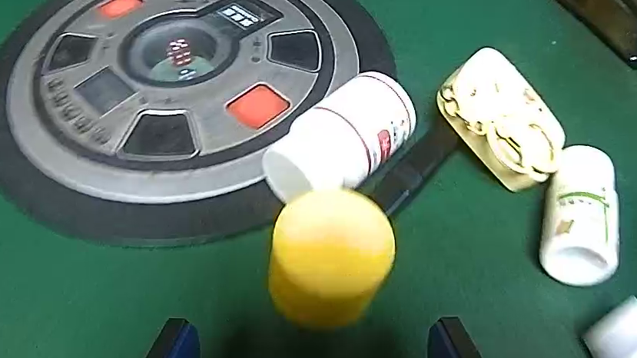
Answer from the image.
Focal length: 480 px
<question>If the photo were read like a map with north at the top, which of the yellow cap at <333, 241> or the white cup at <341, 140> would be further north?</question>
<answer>the white cup</answer>
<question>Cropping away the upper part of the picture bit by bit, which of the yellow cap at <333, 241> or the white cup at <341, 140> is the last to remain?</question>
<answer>the yellow cap</answer>
